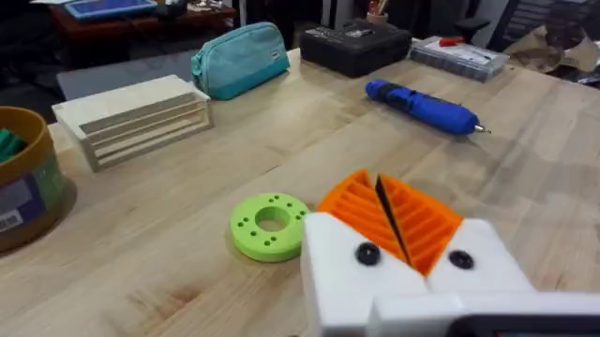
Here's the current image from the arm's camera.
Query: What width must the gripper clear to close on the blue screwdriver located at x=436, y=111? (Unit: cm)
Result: Approximately 4.3 centimetres.
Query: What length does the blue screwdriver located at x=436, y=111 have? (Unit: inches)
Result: Estimated 8.6 inches.
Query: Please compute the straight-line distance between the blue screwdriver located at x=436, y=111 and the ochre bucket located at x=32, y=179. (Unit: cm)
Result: Approximately 54.3 centimetres.
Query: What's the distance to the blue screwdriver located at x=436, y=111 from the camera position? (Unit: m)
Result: About 0.559 metres.
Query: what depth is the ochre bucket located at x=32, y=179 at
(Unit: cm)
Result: About 32.0 centimetres.
